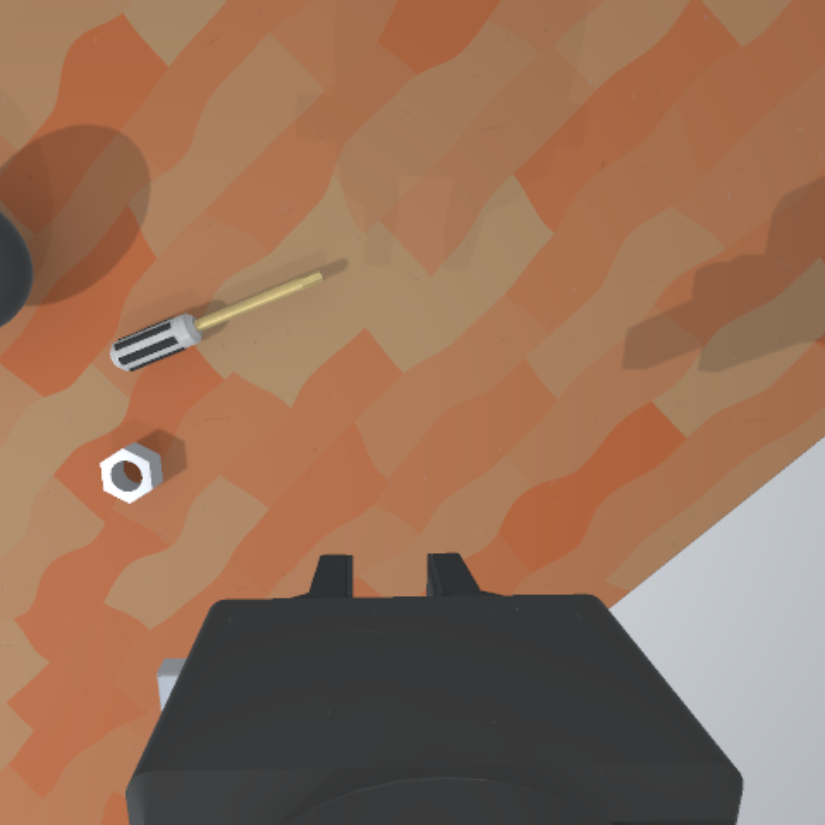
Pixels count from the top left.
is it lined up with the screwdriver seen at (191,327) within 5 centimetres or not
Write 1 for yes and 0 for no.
0
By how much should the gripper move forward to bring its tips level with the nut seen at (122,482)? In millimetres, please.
approximately 109 millimetres
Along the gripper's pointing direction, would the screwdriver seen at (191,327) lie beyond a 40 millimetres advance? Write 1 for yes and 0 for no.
1
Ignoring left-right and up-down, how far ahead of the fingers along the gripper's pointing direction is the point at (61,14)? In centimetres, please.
approximately 12.3 centimetres
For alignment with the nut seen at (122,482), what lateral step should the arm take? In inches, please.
left 5.3 inches
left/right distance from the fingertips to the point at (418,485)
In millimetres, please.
right 22 millimetres
